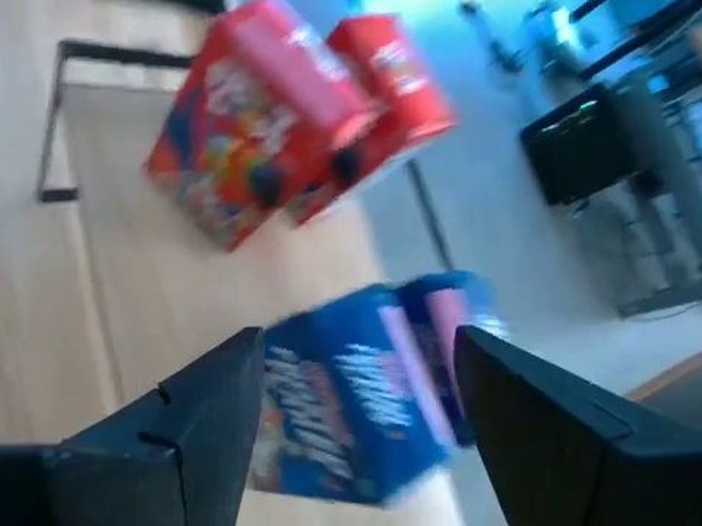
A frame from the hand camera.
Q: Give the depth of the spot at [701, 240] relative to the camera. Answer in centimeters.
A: Approximately 239 cm
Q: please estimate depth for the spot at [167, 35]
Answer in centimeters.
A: Approximately 50 cm
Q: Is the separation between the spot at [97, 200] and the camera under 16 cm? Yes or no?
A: No
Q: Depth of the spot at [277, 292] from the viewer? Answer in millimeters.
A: Approximately 302 mm
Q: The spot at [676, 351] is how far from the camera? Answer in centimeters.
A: Approximately 300 cm
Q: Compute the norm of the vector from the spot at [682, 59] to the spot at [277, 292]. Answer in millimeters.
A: Approximately 3099 mm
